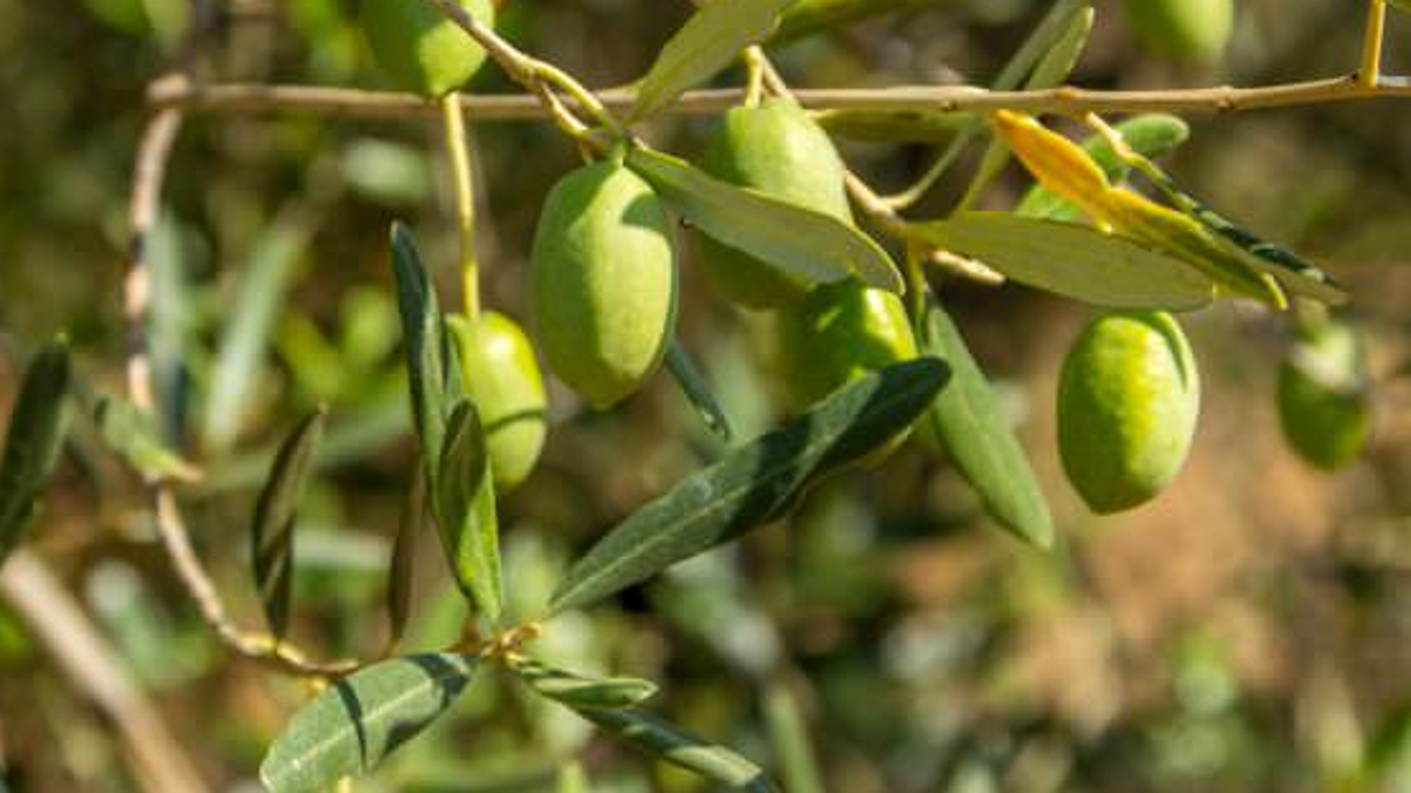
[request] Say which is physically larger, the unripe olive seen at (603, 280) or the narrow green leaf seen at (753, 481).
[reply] narrow green leaf
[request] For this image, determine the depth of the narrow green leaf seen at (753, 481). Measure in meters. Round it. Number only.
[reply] 0.36
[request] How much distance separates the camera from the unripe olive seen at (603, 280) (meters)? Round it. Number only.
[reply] 0.33
